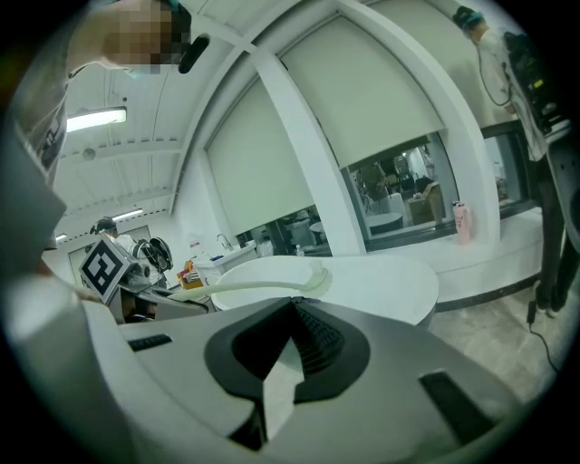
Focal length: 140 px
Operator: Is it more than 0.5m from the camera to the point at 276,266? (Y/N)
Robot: Y
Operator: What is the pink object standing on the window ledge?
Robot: A drink bottle or tumbler
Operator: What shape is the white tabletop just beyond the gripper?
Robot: The white tabletop has a rounded shape.
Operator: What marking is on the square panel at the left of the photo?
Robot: It has a blocky black-and-white marker pattern, like a printed tag.
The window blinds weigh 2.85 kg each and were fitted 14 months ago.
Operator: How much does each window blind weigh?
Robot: Each window blind weighs 2.85 kg.
